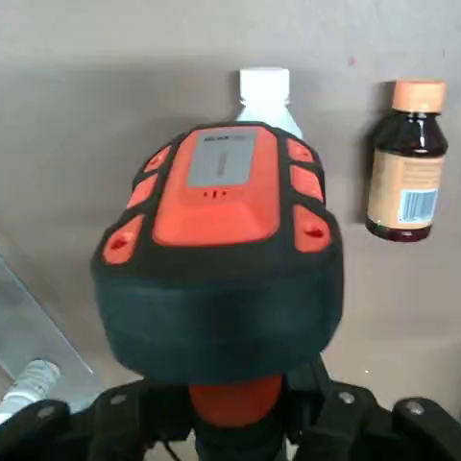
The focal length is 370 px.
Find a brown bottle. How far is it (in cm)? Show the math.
Position in the image: (404, 163)
Opposite edges: (399, 240), (418, 81)
Apparent size = √((418 - 399)² + (240 - 81)²) = 160 px
Real size ≈ 9.7 cm
Distance from the camera = focal length × real size / apparent size = 370 × 9.7 / 160 = 22.4 cm
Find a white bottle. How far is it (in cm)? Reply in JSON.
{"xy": [264, 91], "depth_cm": 20.9}
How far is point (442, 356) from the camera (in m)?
0.352
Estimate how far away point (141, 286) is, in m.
0.072
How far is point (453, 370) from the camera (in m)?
0.360
